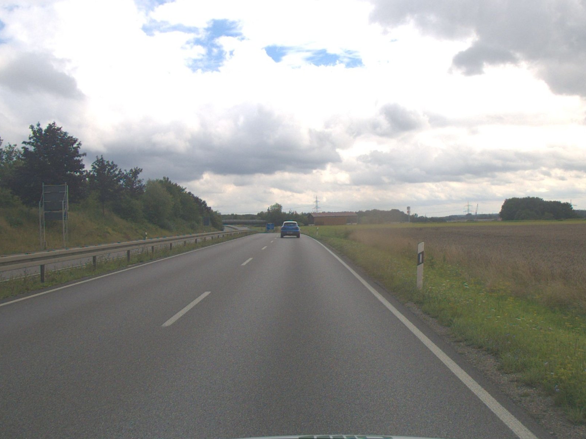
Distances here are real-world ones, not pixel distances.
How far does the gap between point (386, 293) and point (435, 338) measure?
464 centimetres

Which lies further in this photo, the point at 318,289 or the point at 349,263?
the point at 349,263

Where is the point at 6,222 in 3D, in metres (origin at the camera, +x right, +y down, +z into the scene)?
(-24.30, 0.21, 51.12)

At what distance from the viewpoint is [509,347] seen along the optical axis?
6.83m

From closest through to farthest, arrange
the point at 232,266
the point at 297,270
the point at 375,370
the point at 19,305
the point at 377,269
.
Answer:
the point at 375,370 < the point at 19,305 < the point at 377,269 < the point at 297,270 < the point at 232,266

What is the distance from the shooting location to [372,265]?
18.7 m

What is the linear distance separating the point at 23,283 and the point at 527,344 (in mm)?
12846

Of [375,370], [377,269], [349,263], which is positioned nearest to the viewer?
[375,370]

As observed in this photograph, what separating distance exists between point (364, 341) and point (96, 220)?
68.6m

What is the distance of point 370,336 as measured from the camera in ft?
25.5

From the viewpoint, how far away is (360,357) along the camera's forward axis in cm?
668

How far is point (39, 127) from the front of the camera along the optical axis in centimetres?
5594

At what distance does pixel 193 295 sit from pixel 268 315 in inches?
116

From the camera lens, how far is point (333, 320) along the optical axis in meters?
9.05

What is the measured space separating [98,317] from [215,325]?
83.3 inches

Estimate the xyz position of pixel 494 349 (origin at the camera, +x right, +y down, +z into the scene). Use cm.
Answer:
(238, 147, 692)

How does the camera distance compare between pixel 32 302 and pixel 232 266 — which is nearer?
pixel 32 302

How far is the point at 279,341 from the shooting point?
7464mm

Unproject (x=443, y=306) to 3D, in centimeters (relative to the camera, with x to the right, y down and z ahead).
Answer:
(253, 139, 984)

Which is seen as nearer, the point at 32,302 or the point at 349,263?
the point at 32,302

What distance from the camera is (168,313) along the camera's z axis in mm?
9785

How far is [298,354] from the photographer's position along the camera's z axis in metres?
6.68

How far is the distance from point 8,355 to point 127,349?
132 centimetres
